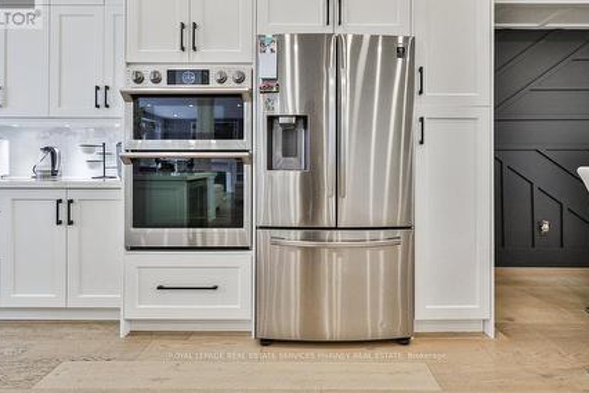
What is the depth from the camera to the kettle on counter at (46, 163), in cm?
316.9
